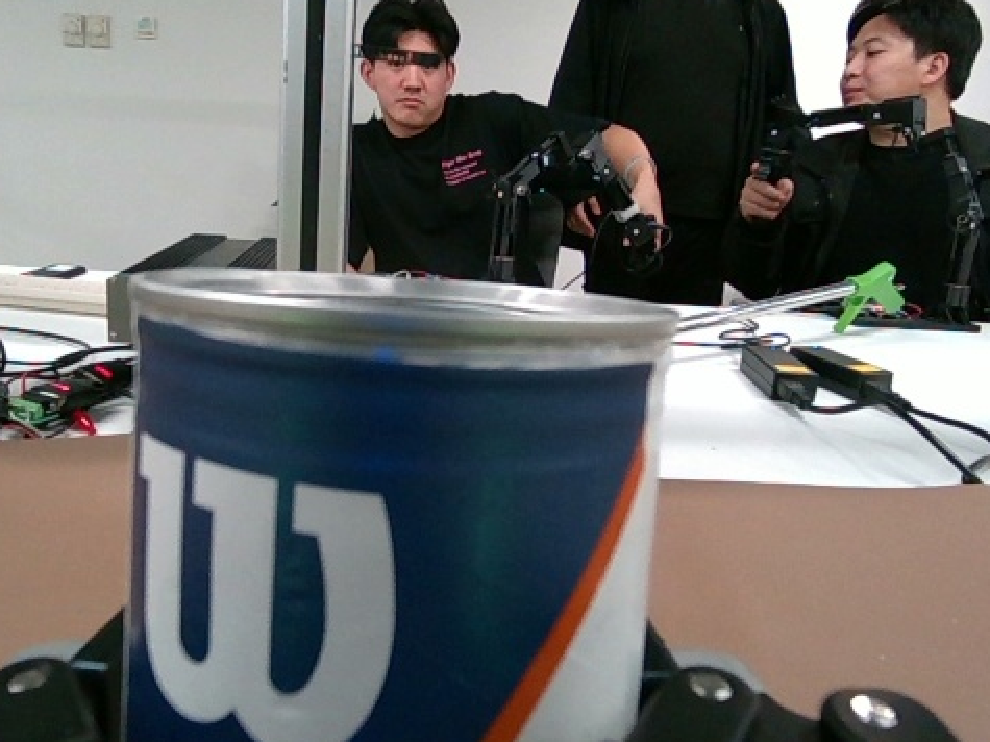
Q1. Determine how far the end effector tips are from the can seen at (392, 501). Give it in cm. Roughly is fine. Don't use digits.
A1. nine centimetres

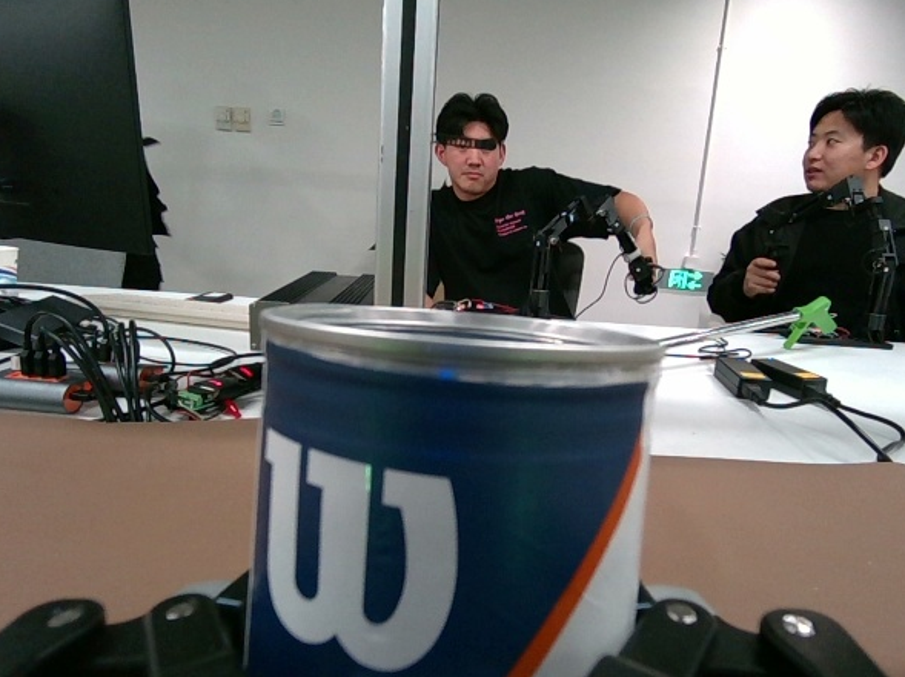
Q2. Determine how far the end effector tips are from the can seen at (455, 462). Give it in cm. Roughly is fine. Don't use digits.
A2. nine centimetres

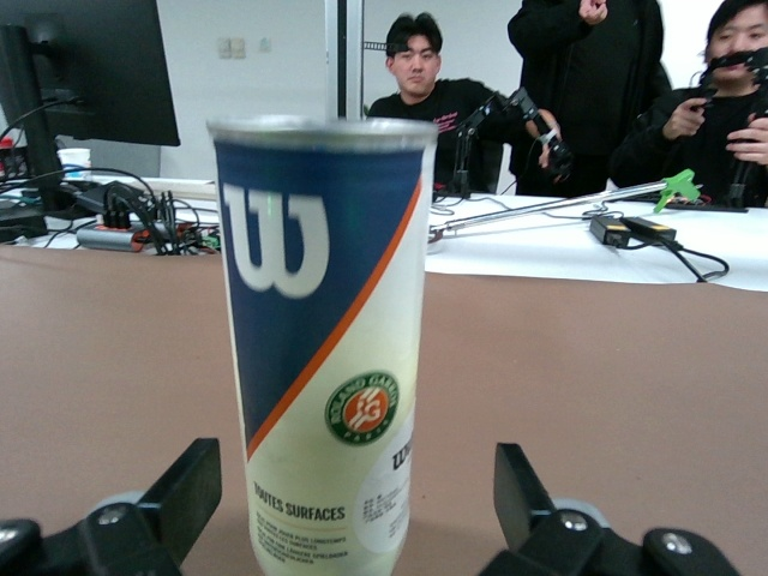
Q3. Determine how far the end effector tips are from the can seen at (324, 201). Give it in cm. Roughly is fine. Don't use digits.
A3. ten centimetres

